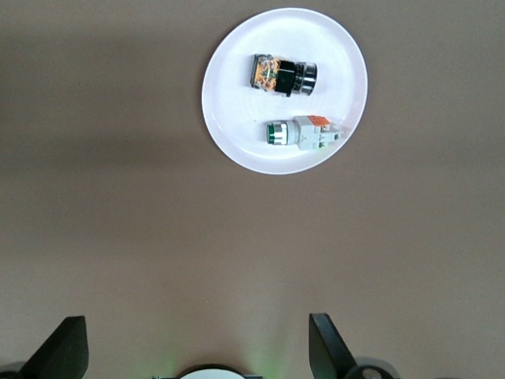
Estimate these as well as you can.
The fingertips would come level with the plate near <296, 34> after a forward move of 254 mm.
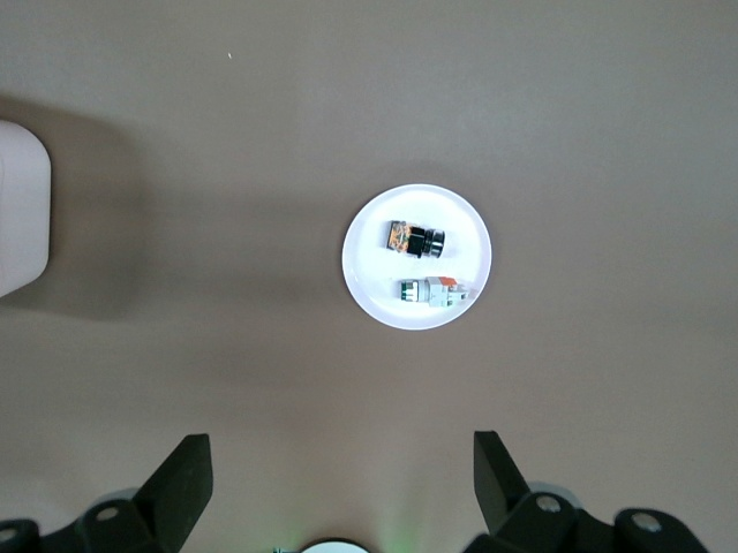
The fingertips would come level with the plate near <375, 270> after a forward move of 405 mm.
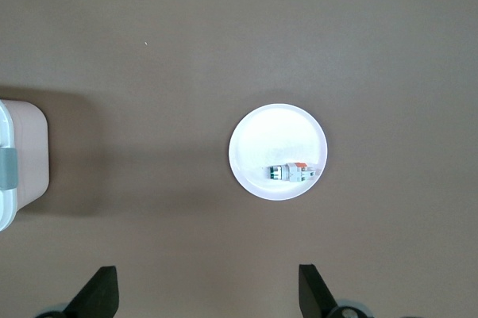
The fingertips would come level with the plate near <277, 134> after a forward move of 426 mm.
